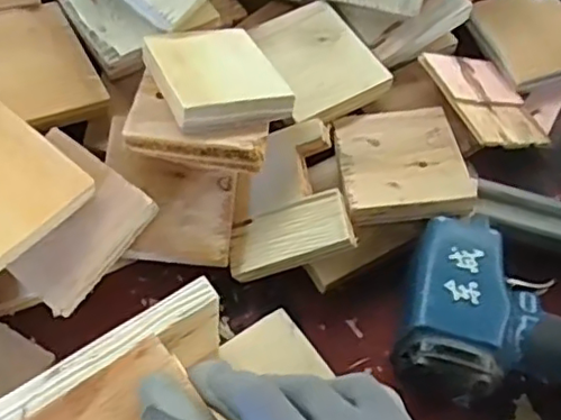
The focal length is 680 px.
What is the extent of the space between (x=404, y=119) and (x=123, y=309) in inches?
9.30

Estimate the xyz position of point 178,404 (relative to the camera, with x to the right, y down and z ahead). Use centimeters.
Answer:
(-4.5, 8.5, 29.6)

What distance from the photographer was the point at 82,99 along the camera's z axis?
0.45 m

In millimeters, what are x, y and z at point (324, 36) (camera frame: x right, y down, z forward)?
(33, -129, 510)

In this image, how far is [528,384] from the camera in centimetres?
43.7

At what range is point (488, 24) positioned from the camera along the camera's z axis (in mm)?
570

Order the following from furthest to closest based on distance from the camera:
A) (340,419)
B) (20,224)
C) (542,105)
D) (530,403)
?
1. (542,105)
2. (530,403)
3. (20,224)
4. (340,419)

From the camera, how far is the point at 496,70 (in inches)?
22.10

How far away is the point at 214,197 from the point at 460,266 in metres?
0.16

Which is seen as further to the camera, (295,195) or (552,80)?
(552,80)

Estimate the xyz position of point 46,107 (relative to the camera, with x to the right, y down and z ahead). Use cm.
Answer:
(-14.9, -6.6, 43.7)

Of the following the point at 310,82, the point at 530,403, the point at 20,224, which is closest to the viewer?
the point at 20,224

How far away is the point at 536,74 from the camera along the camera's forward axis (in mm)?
540

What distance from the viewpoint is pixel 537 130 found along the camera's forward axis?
0.53m

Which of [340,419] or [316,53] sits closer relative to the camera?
[340,419]

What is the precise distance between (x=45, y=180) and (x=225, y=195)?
0.11 meters

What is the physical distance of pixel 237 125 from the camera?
1.390 feet

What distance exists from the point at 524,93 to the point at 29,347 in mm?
419

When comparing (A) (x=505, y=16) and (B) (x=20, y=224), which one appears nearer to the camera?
(B) (x=20, y=224)

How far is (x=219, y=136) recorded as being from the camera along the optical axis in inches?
16.50

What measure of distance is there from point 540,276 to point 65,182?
0.32 m

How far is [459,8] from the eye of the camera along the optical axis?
0.52 metres
